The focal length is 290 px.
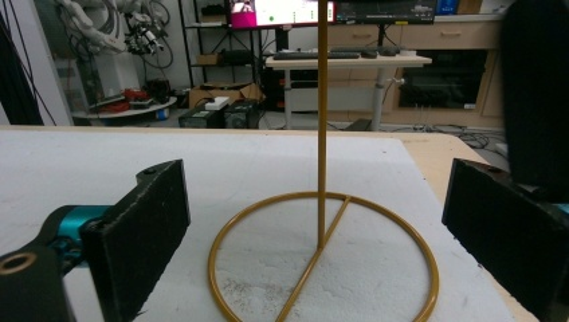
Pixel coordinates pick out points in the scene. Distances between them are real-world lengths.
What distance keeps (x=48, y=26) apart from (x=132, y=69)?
697 mm

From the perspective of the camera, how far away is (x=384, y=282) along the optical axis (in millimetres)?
187

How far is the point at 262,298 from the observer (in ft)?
0.59

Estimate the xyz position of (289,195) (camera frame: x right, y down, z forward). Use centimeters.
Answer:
(0.5, 3.3, 28.1)

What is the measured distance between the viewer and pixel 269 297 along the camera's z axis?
179mm

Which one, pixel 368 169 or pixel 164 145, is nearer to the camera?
pixel 368 169

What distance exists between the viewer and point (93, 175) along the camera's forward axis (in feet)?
1.12

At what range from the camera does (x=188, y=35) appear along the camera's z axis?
10.346 ft

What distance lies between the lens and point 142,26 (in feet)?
9.04

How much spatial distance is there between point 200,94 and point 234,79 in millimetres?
671

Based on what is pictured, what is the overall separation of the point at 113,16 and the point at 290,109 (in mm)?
1827

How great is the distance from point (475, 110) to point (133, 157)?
2.72m

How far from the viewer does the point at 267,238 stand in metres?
0.23

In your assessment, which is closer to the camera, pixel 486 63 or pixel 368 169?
pixel 368 169

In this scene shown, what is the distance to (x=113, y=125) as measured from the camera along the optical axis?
106.21 inches

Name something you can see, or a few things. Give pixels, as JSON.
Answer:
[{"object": "cap", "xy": [537, 87]}]

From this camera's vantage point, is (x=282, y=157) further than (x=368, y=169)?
Yes

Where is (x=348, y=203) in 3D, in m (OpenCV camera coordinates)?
(0.059, 0.040, 0.271)
